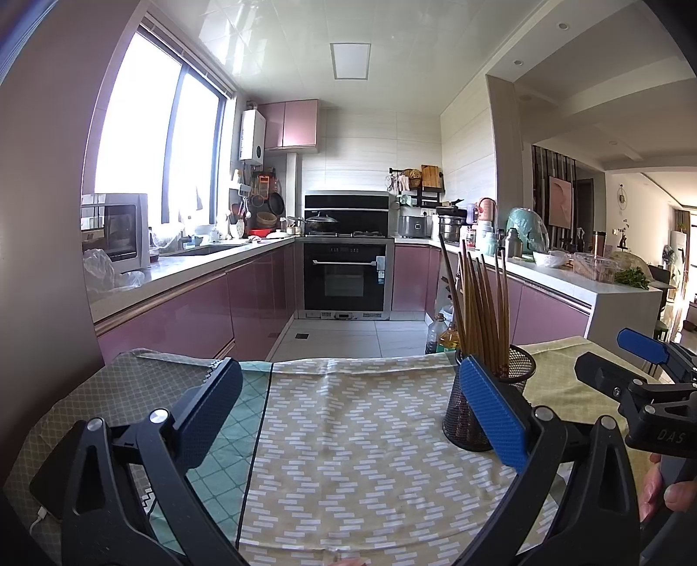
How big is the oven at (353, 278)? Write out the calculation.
True span ≈ 82.5 cm
Edge pixels: (302, 277), (391, 279)
Span in pixels = √((391 − 302)² + (279 − 277)²) = 89 px
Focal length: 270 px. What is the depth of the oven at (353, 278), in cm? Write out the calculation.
Distance = focal length × true span ÷ span in pixels = 270 × 82.5 ÷ 89 = 250.3 cm
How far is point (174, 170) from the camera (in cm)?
146.3
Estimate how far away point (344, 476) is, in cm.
20.0
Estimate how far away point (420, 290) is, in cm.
251.0
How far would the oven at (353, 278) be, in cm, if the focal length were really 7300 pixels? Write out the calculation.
Distance = focal length × true span ÷ span in pixels = 7300 × 82.5 ÷ 89 = 6766.9 cm
